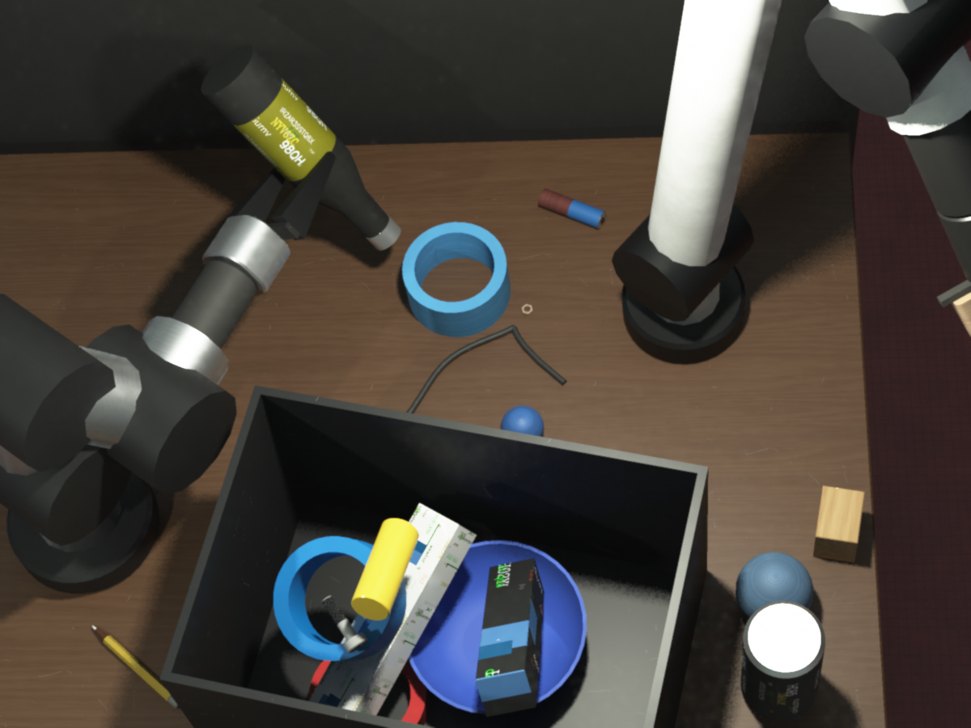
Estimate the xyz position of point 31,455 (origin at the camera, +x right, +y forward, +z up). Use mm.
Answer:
(-361, 1643, -73)

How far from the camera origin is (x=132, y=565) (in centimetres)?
186.6

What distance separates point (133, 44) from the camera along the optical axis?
1974mm

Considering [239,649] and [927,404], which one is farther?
[927,404]

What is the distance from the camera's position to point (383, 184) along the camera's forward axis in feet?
6.724

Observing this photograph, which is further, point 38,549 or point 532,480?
point 38,549

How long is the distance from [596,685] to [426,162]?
0.572 m

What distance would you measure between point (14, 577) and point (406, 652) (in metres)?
0.394

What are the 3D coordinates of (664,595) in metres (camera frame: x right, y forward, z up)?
(0.158, 1.819, -0.205)

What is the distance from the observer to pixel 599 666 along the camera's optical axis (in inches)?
70.66

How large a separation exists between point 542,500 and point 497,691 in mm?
192

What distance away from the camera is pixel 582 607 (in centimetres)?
177.1

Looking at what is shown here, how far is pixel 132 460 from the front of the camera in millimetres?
1718

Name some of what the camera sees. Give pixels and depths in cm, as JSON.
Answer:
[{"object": "bolt", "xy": [345, 626], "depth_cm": 167.2}]

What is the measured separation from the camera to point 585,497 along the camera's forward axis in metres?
1.731

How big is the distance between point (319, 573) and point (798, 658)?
45.2 cm

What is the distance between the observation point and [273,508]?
179.7cm
